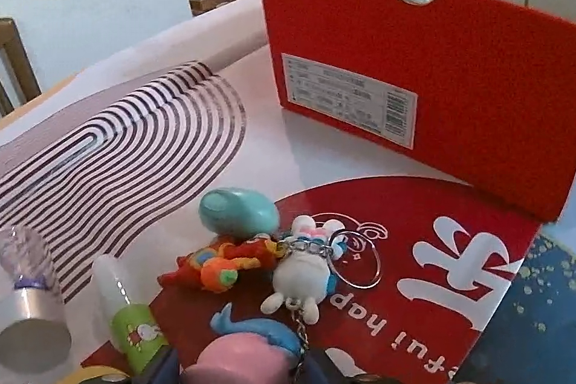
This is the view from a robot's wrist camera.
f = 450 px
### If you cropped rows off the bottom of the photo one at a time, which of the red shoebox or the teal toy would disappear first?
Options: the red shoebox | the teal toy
the teal toy

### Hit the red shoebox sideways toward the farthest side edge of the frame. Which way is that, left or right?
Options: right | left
left

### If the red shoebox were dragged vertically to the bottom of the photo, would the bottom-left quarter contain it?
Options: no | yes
no

